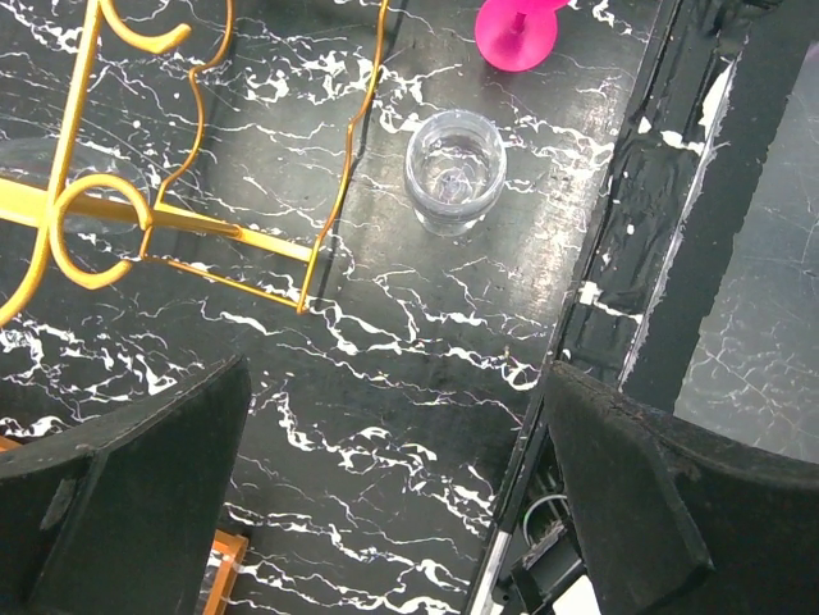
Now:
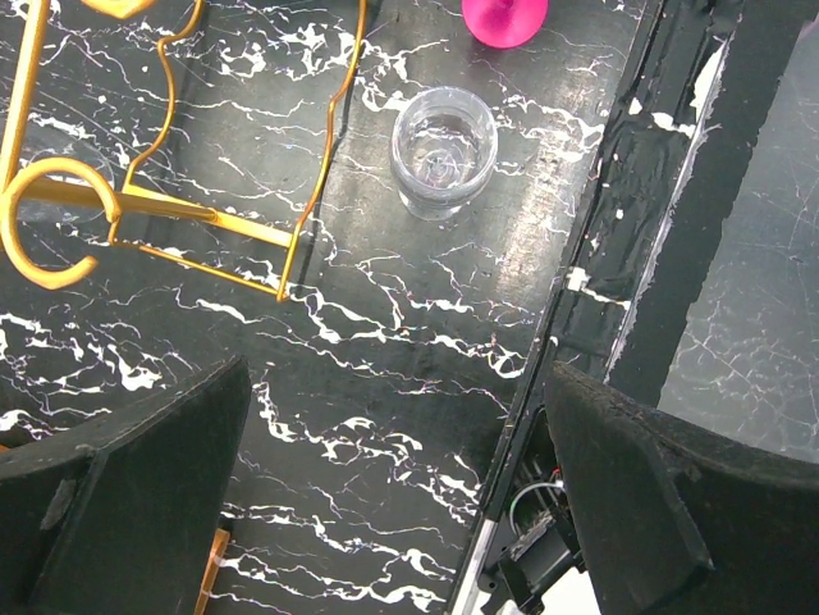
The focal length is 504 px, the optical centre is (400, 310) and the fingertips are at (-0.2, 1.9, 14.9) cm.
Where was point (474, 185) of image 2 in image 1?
[484, 200]
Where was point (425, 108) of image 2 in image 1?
[437, 129]
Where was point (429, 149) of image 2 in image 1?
[442, 168]
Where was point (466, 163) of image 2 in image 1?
[478, 181]
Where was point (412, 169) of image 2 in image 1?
[426, 187]
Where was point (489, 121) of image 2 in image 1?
[496, 139]
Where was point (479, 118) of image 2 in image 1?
[487, 137]
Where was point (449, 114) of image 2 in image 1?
[461, 135]
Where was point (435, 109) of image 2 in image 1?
[448, 130]
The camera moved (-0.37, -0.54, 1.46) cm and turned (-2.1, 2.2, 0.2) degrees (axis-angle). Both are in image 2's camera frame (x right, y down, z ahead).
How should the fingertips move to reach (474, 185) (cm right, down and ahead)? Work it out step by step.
Same point in image 1: (484, 200)
Lens distortion: small, but the shift is too small to rely on once the turn is undone
Depth by eye ~ 28.5 cm
Right of the camera = (x - centre x) * depth / focal length = (474 - 400) * 28.5 / 504 = 4.2 cm
Down from the camera = (y - centre y) * depth / focal length = (185 - 310) * 28.5 / 504 = -7.1 cm
From the fingertips = (right, down, depth) - fingertips = (4.2, -7.1, 28.5) - (-0.2, 1.9, 14.9) = (4.4, -9.0, 13.6) cm
Between the fingers? no
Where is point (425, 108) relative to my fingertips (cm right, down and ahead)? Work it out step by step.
Same point in image 1: (437, 129)
Lens distortion: small
Corrected for the turn = (437, 129) rotated by (2.1, -2.2, -0.2) degrees = (417, 108)
Shift in x = 417 - 425 = -8 px, too small to triangulate
Depth by eye ~ 28.2 cm
Right of the camera = (x - centre x) * depth / focal length = (425 - 400) * 28.2 / 504 = 1.4 cm
Down from the camera = (y - centre y) * depth / focal length = (108 - 310) * 28.2 / 504 = -11.3 cm
From the fingertips = (right, down, depth) - fingertips = (1.4, -11.3, 28.2) - (-0.2, 1.9, 14.9) = (1.6, -13.2, 13.3) cm
Between the fingers? no
